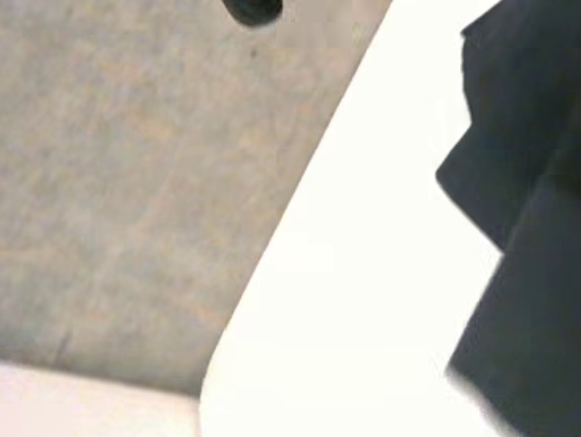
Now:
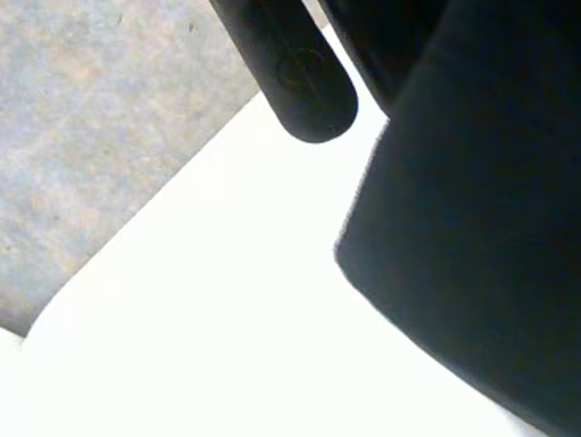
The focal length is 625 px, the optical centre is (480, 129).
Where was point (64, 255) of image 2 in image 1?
[208, 313]
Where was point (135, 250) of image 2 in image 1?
[270, 294]
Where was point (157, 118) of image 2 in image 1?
[251, 156]
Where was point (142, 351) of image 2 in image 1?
[302, 406]
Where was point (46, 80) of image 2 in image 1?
[135, 150]
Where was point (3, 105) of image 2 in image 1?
[105, 187]
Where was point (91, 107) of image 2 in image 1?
[184, 164]
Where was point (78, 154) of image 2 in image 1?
[189, 214]
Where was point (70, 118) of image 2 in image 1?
[169, 181]
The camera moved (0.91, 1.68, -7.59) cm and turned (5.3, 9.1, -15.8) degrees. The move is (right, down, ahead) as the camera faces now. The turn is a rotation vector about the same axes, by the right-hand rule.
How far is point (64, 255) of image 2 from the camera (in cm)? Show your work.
Same point in image 1: (208, 313)
Lens distortion: too large to triangulate
Estimated depth ≈ 65.6 cm
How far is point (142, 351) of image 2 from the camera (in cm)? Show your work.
Same point in image 1: (302, 406)
Lens distortion: small
Corrected for the turn = (302, 406) rotated by (-5.3, -9.1, 15.8) degrees = (91, 419)
Shift in y = 419 − 351 = 68 px
Pixels from centre = 419 − 129 = 290 px
Depth = (focal length × move down − pixels from centre × move ahead) ÷ shift = (625 × 1.68 − 290 × (-7.59)) ÷ 68 = (1050 − (-2201.1)) ÷ 68 = 3251.1 ÷ 68 = 47.8 cm
